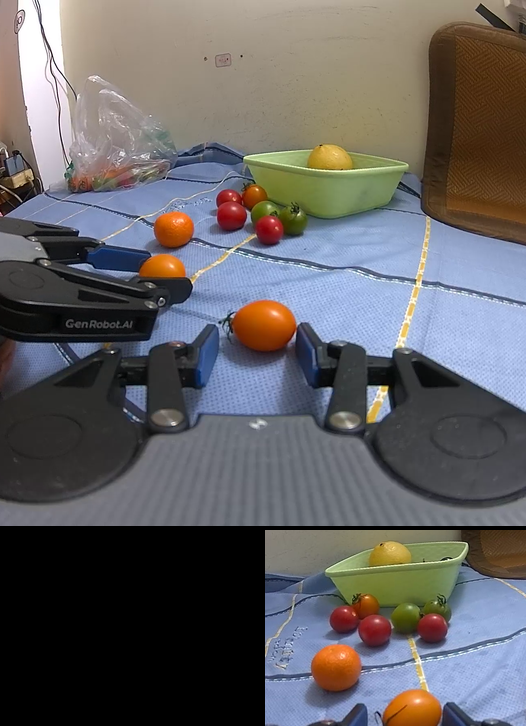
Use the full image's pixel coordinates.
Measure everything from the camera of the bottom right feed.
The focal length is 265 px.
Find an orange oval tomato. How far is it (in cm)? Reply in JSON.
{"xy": [412, 716], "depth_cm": 13.2}
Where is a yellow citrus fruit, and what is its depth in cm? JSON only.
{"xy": [390, 554], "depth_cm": 35.8}
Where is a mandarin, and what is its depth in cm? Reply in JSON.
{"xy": [335, 667], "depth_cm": 17.1}
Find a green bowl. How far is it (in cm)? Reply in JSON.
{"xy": [402, 582], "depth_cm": 27.3}
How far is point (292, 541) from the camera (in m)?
0.382
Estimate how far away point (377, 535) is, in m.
0.413
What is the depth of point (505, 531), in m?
0.428
